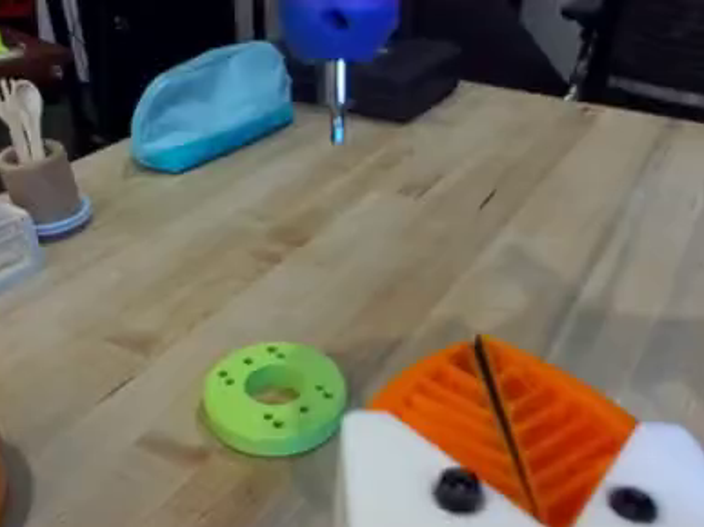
[INFO] the blue pouch seen at 215,102-the green disc seen at 275,384 closer to camera: the green disc
[INFO] measured distance the blue pouch seen at 215,102 to the green disc seen at 275,384: 16 inches
[INFO] the green disc seen at 275,384 width: 3 inches
